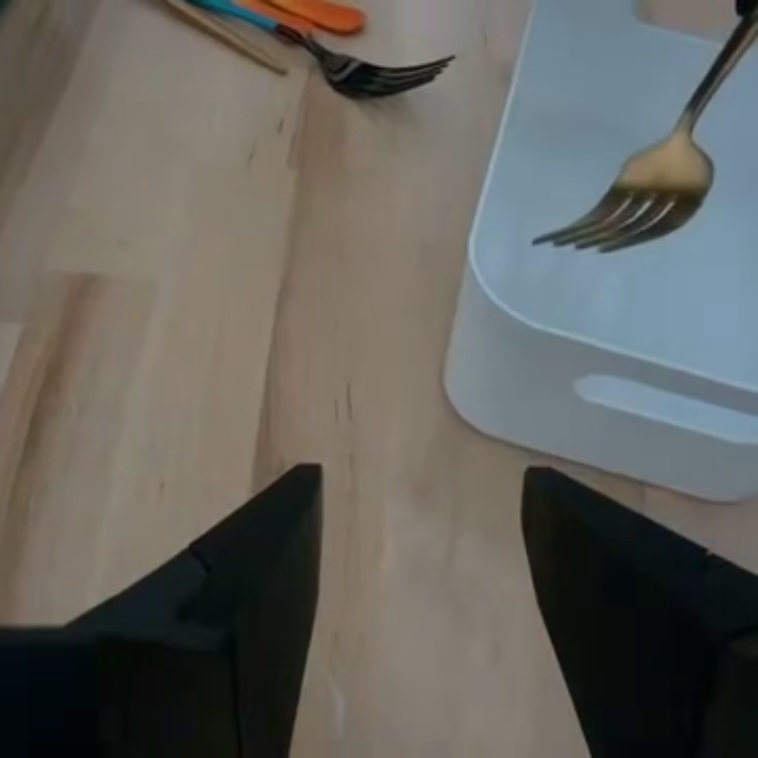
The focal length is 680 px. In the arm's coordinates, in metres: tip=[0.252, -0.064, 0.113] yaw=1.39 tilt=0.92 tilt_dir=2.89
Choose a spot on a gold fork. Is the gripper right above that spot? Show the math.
Gold fork: pixel (649, 203)
Spot straight below the gripper: (365, 656)
Gap right in the image ≈ 0.077 m
Gap up in the image ≈ 0.114 m
Image right, in the arm's axes = (cos(yaw), sin(yaw)) = (cos(1.39), sin(1.39)) = (0.180, 0.984)
Image up, in the arm's axes = (-sin(yaw), cos(yaw)) = (-0.984, 0.180)
Move = gap right * image right + gap up * image up = 0.077 * (0.180, 0.984) + 0.114 * (-0.984, 0.180) = (-0.098, 0.096) m
New position = tip + move = (0.252, -0.064) + (-0.098, 0.096) = (0.154, 0.032) m
Length of the move = sqrt((-0.098)^2 + 0.096^2) = 0.137 m
Lined up (within 0.02 m)? 0.137 >= 0.02, so no
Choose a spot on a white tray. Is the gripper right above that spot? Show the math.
White tray: pixel (719, 354)
Spot straight below the gripper: (365, 656)
Gap right in the image ≈ 0.145 m
Gap up in the image ≈ 0.119 m
Image right, in the arm's axes = (cos(yaw), sin(yaw)) = (cos(1.39), sin(1.39)) = (0.180, 0.984)
Image up, in the arm's axes = (-sin(yaw), cos(yaw)) = (-0.984, 0.180)
Move = gap right * image right + gap up * image up = 0.145 * (0.180, 0.984) + 0.119 * (-0.984, 0.180) = (-0.091, 0.164) m
New position = tip + move = (0.252, -0.064) + (-0.091, 0.164) = (0.161, 0.100) m
Length of the move = sqrt((-0.091)^2 + 0.164^2) = 0.188 m
Lined up (within 0.02 m)? 0.188 >= 0.02, so no
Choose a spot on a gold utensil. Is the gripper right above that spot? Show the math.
Gold utensil: pixel (236, 41)
Spot straight below the gripper: (365, 656)
Gap right in the image ≈ -0.069 m
Gap up in the image ≈ 0.282 m
Image right, in the arm's axes = (cos(yaw), sin(yaw)) = (cos(1.39), sin(1.39)) = (0.180, 0.984)
Image up, in the arm's axes = (-sin(yaw), cos(yaw)) = (-0.984, 0.180)
Move = gap right * image right + gap up * image up = -0.069 * (0.180, 0.984) + 0.282 * (-0.984, 0.180) = (-0.290, -0.017) m
New position = tip + move = (0.252, -0.064) + (-0.290, -0.017) = (-0.038, -0.081) m
Length of the move = sqrt((-0.290)^2 + (-0.017)^2) = 0.290 m
Lined up (within 0.02 m)? 0.290 >= 0.02, so no
